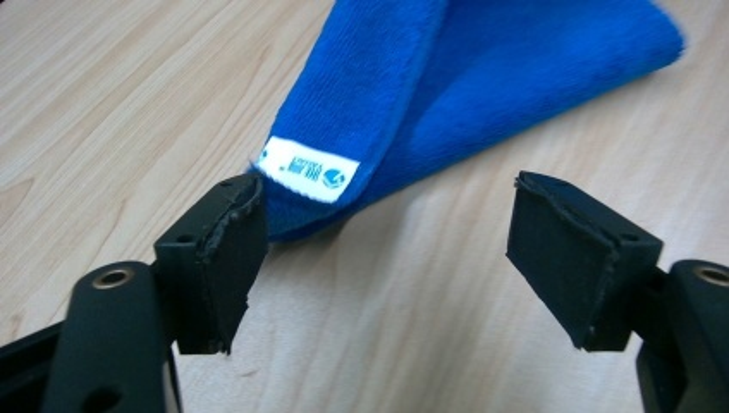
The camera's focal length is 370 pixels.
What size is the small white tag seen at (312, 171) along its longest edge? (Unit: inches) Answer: 1.3
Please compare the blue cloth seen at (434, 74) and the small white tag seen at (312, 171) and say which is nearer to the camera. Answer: small white tag
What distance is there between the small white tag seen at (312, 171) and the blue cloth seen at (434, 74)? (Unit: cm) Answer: 7.6
